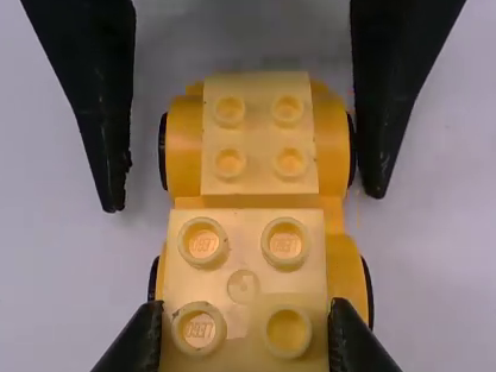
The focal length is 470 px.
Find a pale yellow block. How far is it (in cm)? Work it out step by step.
Location: (259, 151)
Edge pixels: (204, 134), (313, 133)
Size in the image = sqrt((313 - 204)^2 + (134 - 133)^2) = 109 px
Actual size: about 3.0 cm
Distance = focal length * actual size / size in the image = 470 * 3.0 / 109 = 12.9 cm
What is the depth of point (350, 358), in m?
0.072
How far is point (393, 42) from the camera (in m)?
0.126
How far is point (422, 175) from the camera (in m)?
0.167
